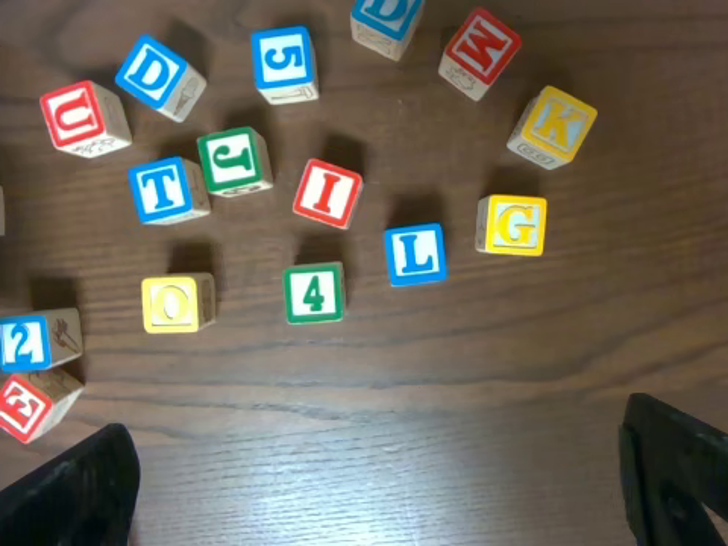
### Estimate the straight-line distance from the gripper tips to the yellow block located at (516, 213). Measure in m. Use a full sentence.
Distance from the claw tips to the yellow block located at (516, 213) is estimated at 0.19 m.

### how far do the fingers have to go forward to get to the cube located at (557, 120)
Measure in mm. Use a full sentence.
The fingertips would draw even with the cube located at (557, 120) after a forward move of 191 mm.

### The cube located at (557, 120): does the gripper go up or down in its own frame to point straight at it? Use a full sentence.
To aim directly at the cube located at (557, 120), the end effector must shift, in its own frame, up.

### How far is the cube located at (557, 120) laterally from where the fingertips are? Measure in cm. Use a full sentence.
The left-right offset of the cube located at (557, 120) with respect to the end effector is 10 cm right.

